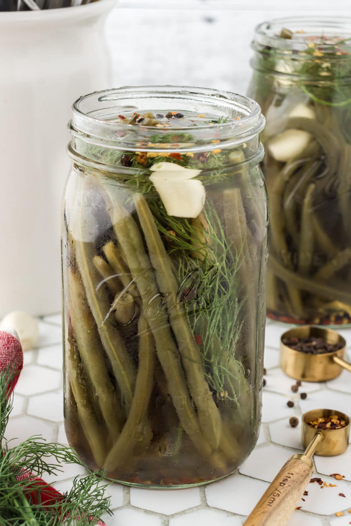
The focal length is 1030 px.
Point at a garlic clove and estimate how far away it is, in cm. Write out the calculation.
Pixel: (291, 137)
Endpoints: (277, 160), (309, 107)
Size in pixels = √((309 − 277)² + (160 − 107)²) = 62 px
True size ≈ 3.7 cm
Distance from the camera = focal length × true size ÷ size in pixels = 1030 × 3.7 ÷ 62 = 61.5 cm
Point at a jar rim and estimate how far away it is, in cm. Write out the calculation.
Pixel: (131, 136)
Endpoints: (71, 118), (264, 118)
Size in pixels = 264 − 71 = 193 px
True size ≈ 8.7 cm
Distance from the camera = focal length × true size ÷ size in pixels = 1030 × 8.7 ÷ 193 = 46.4 cm
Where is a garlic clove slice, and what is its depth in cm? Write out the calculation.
Pixel: (181, 197)
Endpoints: (152, 182), (203, 205)
Size in pixels = √((203 − 152)² + (205 − 182)²) = 56 px
True size ≈ 2.4 cm
Distance from the camera = focal length × true size ÷ size in pixels = 1030 × 2.4 ÷ 56 = 44.1 cm
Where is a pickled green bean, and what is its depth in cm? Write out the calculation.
Pixel: (156, 319)
Endpoints: (105, 186), (206, 456)
Size in pixels = √((206 − 105)² + (456 − 186)²) = 288 px
True size ≈ 12.5 cm
Distance from the camera = focal length × true size ÷ size in pixels = 1030 × 12.5 ÷ 288 = 44.7 cm
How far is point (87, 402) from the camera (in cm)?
47.3
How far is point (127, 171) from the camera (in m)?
0.438
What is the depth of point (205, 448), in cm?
46.4
